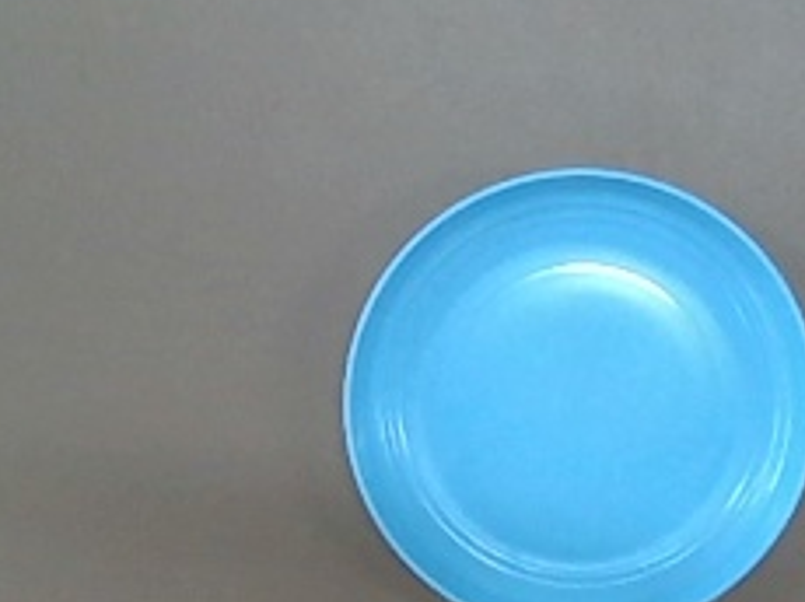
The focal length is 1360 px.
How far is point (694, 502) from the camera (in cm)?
58.6
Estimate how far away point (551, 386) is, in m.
0.58
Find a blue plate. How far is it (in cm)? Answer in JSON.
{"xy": [582, 379], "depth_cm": 58.0}
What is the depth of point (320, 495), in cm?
59.8
